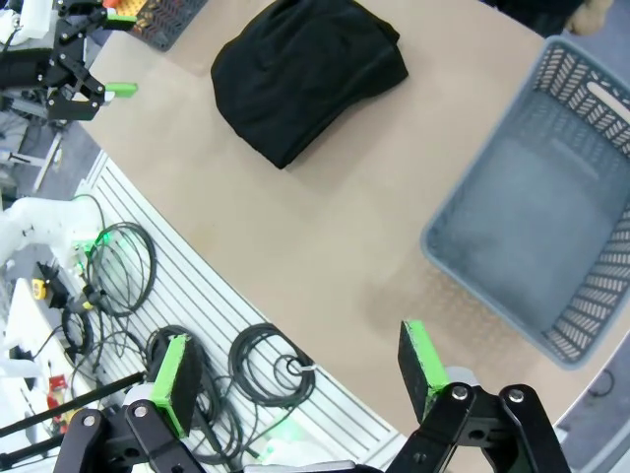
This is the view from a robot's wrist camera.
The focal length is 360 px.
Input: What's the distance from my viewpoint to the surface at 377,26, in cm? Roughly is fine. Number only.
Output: 42
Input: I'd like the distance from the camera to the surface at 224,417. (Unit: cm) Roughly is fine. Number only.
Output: 70
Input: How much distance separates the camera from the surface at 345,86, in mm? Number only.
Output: 437
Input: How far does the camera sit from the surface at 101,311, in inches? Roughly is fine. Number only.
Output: 33
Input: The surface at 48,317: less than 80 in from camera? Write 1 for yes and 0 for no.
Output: 1
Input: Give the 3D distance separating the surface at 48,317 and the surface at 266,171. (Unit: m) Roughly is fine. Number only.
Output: 0.89
